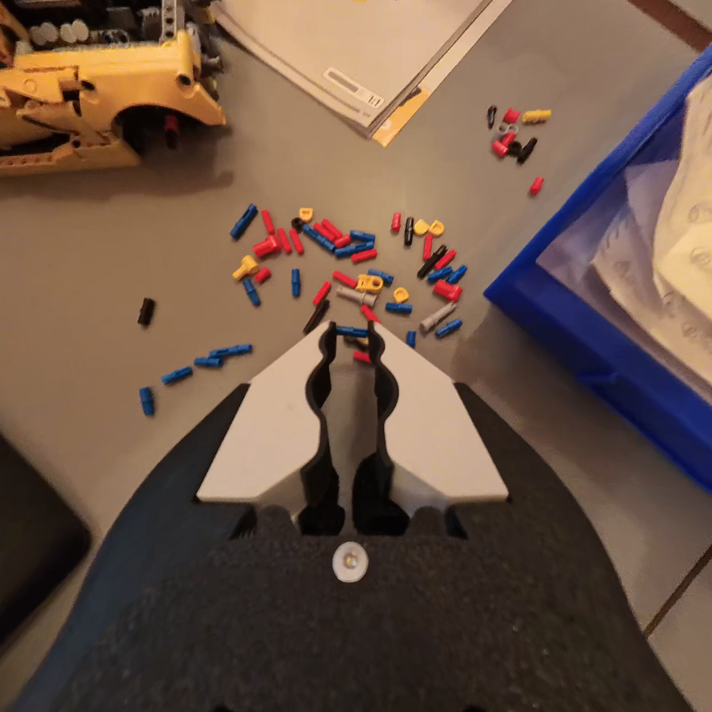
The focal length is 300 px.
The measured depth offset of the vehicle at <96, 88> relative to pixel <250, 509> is 8.8cm.
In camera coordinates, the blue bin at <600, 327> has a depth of 12.6cm.
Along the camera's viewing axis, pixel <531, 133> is 19.4cm out.
